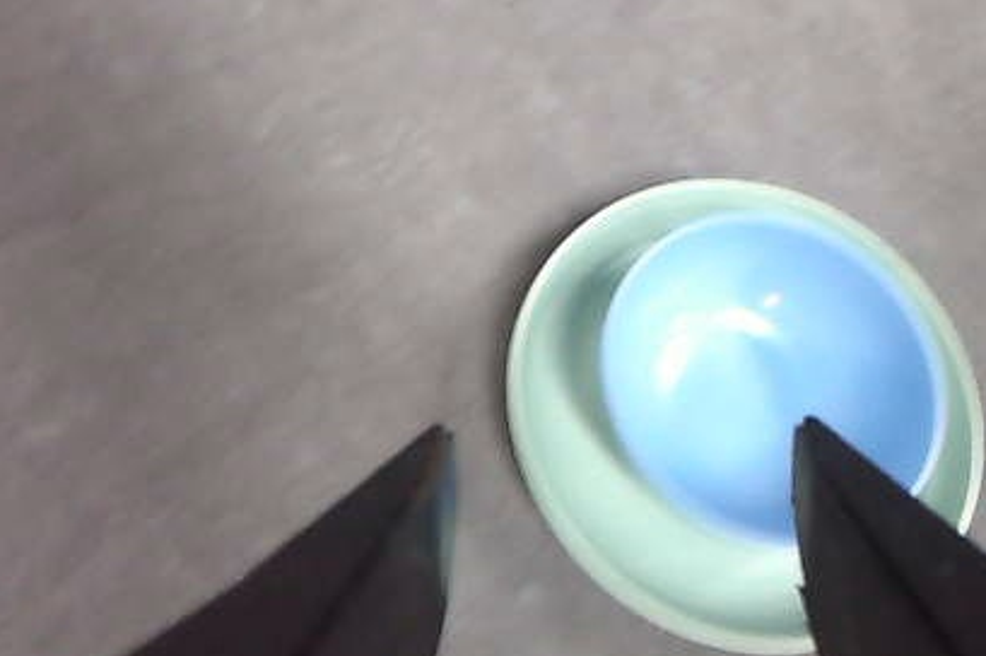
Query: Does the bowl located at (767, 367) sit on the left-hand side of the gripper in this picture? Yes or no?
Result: No
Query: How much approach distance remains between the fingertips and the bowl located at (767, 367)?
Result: 31.5 centimeters
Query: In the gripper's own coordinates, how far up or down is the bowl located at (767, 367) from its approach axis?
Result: Down: 16.8 centimeters
